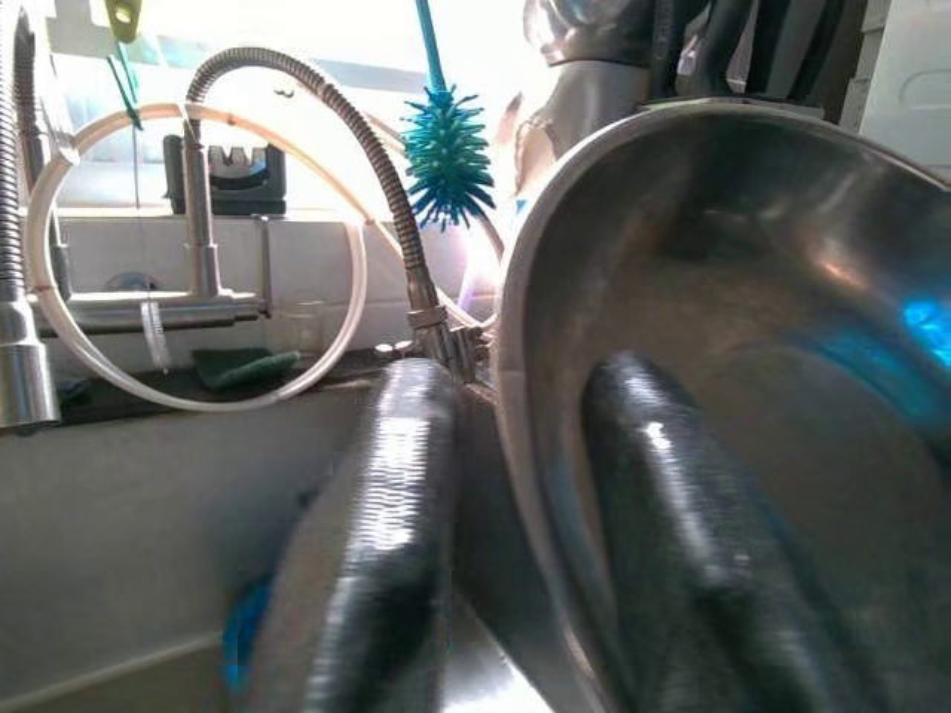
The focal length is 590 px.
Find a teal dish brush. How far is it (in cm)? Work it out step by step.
Position in the image: (443, 141)
Opposite edges: (408, 118), (476, 108)
Span in the image = √((476 - 408)² + (118 - 108)²) = 69 px
Physical span ≈ 4.4 cm
Distance from the camera = focal length · physical span / span in the image = 590 · 4.4 / 69 = 37.6 cm
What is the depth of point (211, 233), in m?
0.43
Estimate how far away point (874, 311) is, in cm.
17.6
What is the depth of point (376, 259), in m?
0.52
